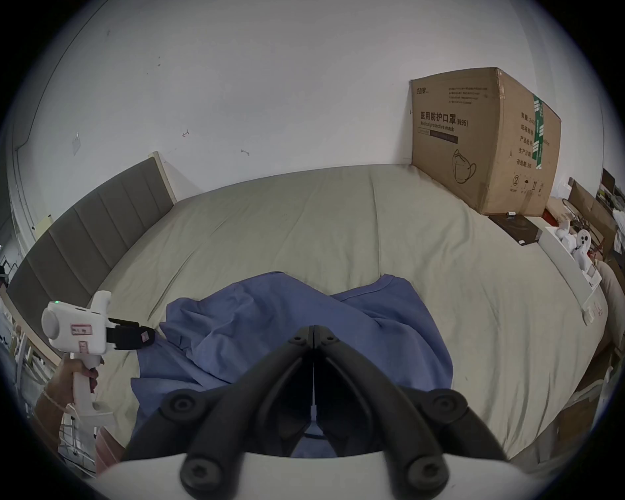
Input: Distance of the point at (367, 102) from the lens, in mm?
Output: About 732 mm
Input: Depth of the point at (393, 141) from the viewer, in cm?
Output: About 85.9 cm
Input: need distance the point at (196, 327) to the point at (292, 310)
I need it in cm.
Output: About 18.4 cm
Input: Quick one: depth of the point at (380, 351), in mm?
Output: About 212 mm
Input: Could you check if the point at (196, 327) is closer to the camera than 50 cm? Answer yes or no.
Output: Yes
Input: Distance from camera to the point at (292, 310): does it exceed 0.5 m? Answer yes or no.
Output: No
